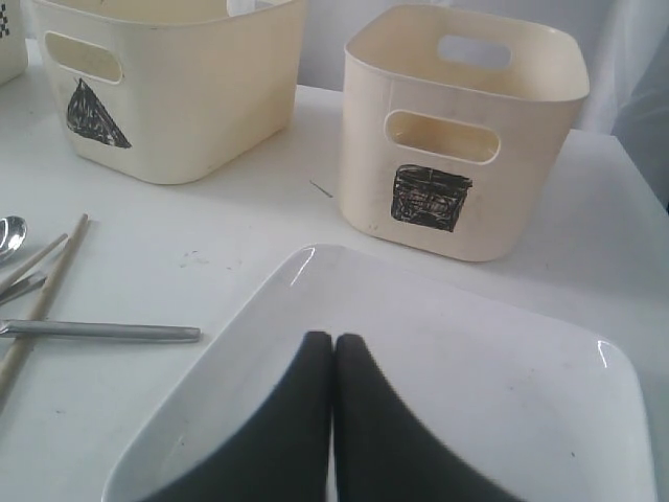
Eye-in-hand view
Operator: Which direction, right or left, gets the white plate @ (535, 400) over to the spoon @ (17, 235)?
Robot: Left.
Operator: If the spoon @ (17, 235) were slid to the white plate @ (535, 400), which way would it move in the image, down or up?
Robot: Down.
